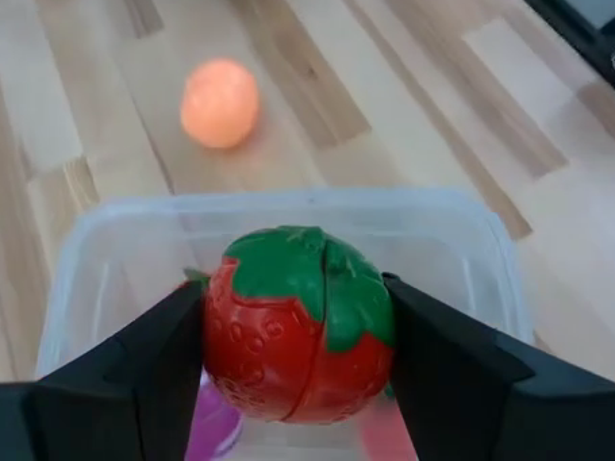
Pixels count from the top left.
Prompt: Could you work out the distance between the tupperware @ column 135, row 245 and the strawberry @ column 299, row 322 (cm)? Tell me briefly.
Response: That's roughly 13.6cm.

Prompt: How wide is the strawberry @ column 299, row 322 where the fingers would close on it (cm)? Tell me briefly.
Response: Approximately 3.8cm.

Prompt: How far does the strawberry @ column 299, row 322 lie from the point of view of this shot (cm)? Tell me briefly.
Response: The strawberry @ column 299, row 322 sits about 8.0cm away.

